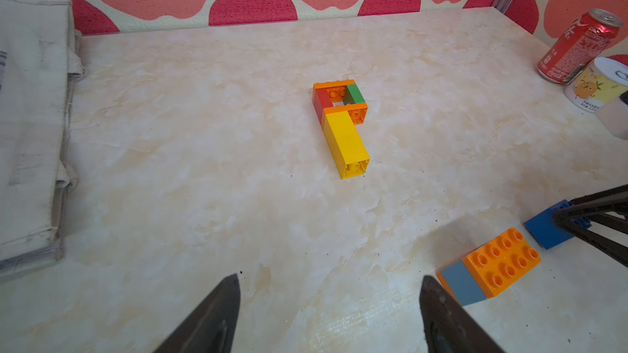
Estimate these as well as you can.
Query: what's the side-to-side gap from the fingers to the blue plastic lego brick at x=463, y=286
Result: That's 0.122 m to the right.
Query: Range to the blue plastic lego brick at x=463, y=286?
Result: The blue plastic lego brick at x=463, y=286 sits about 0.224 m away.
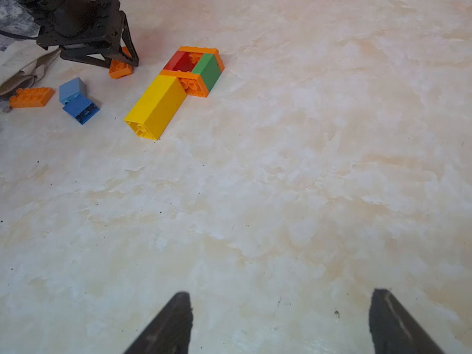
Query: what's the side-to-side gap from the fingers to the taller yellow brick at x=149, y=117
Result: That's 0.160 m to the left.
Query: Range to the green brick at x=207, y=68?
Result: The green brick at x=207, y=68 sits about 0.384 m away.
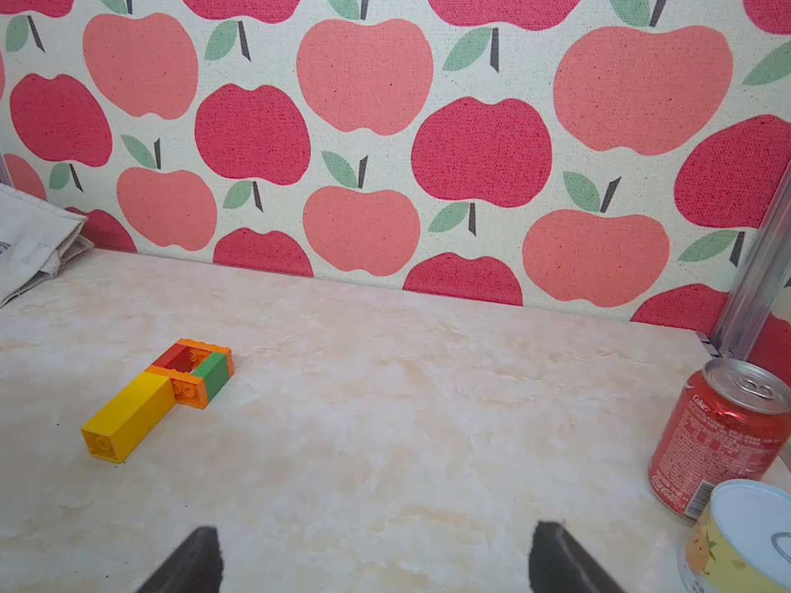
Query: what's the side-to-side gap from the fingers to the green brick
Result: That's 0.170 m to the left.
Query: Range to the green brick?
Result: The green brick sits about 0.449 m away.
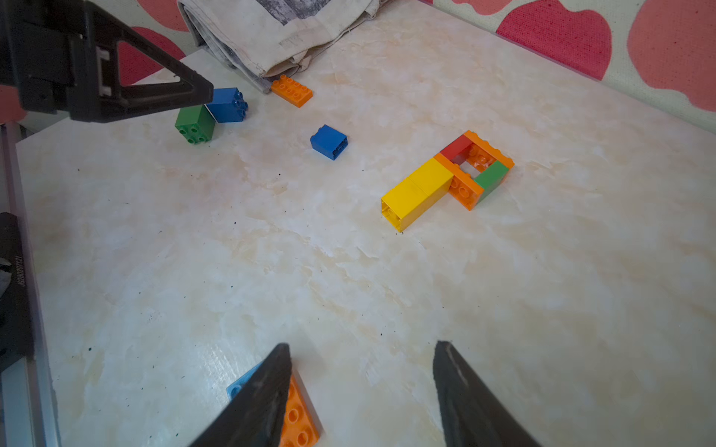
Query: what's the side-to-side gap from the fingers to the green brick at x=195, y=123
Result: That's 0.226 m to the left.
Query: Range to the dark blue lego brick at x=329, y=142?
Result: The dark blue lego brick at x=329, y=142 sits about 0.328 m away.
